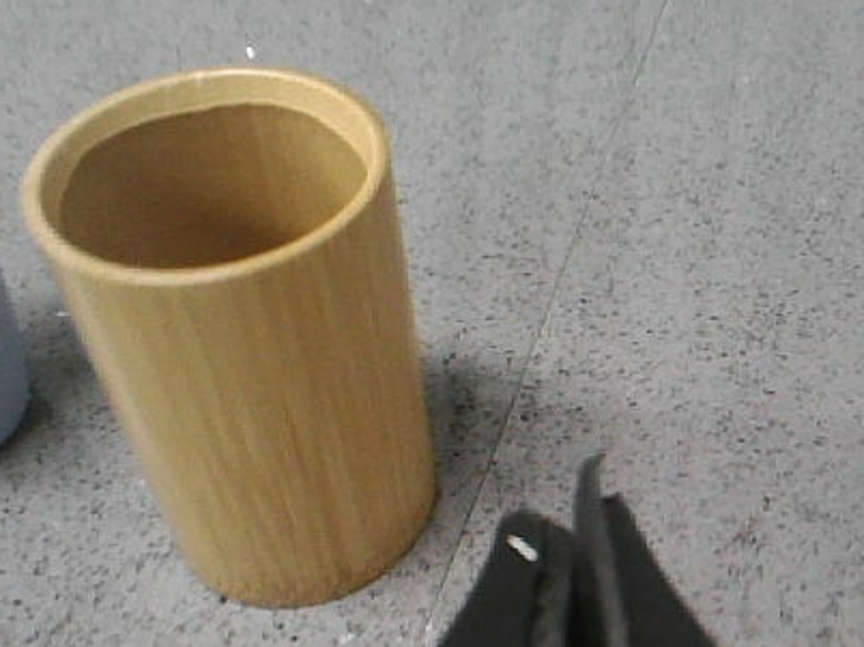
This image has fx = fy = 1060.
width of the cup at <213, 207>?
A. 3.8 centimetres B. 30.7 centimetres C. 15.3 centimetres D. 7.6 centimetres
D
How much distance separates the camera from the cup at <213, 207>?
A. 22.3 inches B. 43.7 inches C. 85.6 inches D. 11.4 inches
D
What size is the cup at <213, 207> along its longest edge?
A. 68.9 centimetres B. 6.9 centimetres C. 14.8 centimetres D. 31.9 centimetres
C
